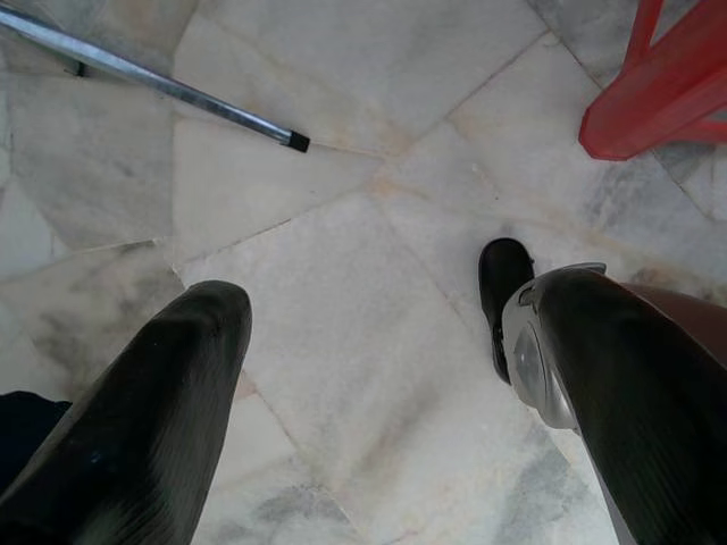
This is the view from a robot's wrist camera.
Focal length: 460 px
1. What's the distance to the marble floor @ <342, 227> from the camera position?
64.9 centimeters
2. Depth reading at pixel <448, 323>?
63.5 centimeters
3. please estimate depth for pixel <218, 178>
67.4 centimeters
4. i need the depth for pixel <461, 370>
63.6 centimeters
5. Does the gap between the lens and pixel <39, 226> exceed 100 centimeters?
No
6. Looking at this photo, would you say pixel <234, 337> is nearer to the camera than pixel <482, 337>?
Yes
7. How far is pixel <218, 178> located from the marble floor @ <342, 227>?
19.8 centimeters
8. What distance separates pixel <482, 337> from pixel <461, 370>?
5.4 centimeters
